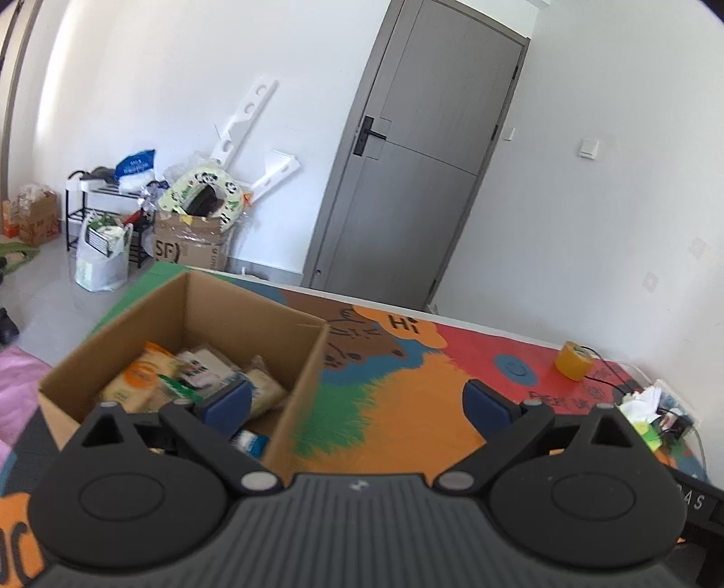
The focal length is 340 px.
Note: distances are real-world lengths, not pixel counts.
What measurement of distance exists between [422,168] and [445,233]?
0.432 meters

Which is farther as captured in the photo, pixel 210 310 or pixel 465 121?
pixel 465 121

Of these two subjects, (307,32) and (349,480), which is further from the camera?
(307,32)

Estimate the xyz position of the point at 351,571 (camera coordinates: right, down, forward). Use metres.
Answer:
(-0.001, 0.040, 0.038)

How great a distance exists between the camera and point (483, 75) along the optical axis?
60.21 inches

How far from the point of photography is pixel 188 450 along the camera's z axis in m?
0.072

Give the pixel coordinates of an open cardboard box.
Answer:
(299,358)

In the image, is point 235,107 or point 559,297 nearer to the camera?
point 559,297

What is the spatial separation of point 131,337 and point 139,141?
1.920 metres

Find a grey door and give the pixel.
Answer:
(407, 181)

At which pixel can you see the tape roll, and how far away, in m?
(573, 361), 0.568 m

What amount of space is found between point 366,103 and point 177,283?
1.681 meters

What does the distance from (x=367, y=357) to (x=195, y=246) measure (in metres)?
1.412

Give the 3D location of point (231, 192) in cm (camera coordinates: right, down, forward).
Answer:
(-58.7, -51.7, 143.4)

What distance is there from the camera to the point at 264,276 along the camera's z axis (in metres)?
1.964

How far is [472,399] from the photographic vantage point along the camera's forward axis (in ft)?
0.422

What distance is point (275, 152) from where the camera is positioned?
1.620 metres

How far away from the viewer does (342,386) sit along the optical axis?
0.385m

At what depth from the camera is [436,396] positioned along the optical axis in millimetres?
417

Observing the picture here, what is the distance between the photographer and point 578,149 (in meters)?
1.070
